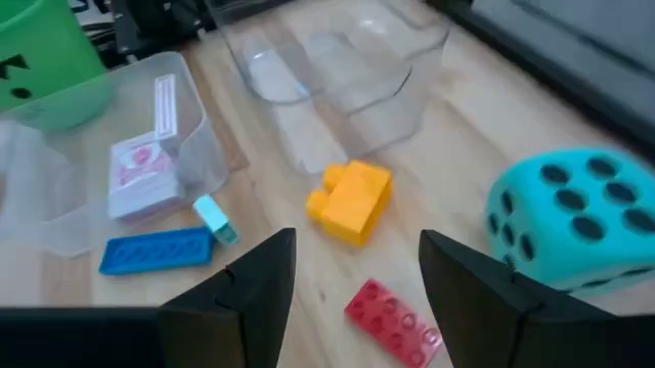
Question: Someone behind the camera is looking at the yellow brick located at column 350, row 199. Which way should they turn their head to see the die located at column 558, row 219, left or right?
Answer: Right.

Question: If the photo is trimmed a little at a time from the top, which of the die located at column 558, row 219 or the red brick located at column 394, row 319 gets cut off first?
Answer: The die.

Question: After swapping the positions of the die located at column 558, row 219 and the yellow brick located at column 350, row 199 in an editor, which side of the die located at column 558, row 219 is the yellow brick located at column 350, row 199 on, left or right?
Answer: Right.

